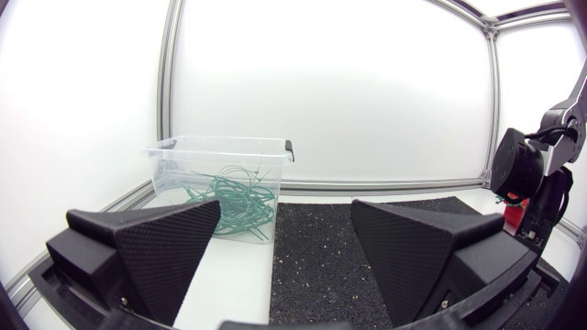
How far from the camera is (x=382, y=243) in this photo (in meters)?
0.071

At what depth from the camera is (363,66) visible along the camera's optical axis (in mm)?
573

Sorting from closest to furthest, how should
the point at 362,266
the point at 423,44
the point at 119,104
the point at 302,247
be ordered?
the point at 362,266, the point at 302,247, the point at 119,104, the point at 423,44

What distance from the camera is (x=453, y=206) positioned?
0.457m

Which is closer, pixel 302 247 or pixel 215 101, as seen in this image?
pixel 302 247

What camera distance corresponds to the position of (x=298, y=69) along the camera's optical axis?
1.892 feet

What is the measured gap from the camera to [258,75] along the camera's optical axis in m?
0.580

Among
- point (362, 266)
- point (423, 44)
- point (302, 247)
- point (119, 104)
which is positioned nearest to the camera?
point (362, 266)

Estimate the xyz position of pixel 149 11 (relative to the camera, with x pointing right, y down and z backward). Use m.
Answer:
(-0.385, -0.391, -0.397)

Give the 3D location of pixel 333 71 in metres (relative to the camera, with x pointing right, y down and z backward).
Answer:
(0.144, -0.234, -0.577)

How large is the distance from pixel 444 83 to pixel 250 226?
789mm

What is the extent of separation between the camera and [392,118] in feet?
1.990

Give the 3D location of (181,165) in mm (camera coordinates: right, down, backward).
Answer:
(-174, 27, -319)

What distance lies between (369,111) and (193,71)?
0.559 metres

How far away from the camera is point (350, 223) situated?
0.420m

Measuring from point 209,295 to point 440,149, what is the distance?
2.717ft

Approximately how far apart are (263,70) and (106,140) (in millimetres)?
465

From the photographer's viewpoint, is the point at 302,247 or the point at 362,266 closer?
the point at 362,266

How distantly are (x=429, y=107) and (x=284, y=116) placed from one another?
20.27 inches

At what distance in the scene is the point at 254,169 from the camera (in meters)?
0.313

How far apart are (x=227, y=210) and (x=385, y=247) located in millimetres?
314

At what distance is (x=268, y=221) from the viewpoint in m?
0.348

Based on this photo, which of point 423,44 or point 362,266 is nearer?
point 362,266
